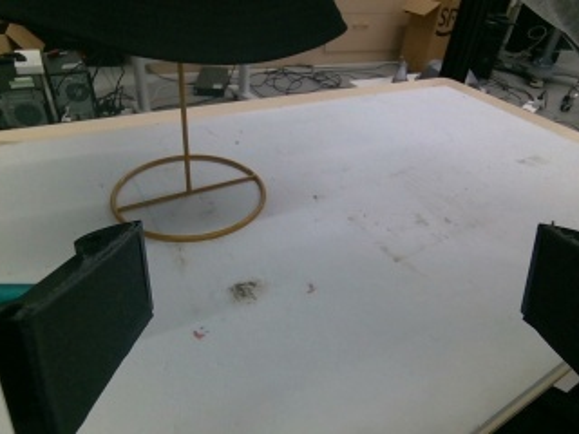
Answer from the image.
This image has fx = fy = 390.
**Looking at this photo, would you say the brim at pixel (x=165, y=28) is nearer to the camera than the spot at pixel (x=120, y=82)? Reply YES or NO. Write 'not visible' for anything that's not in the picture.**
YES

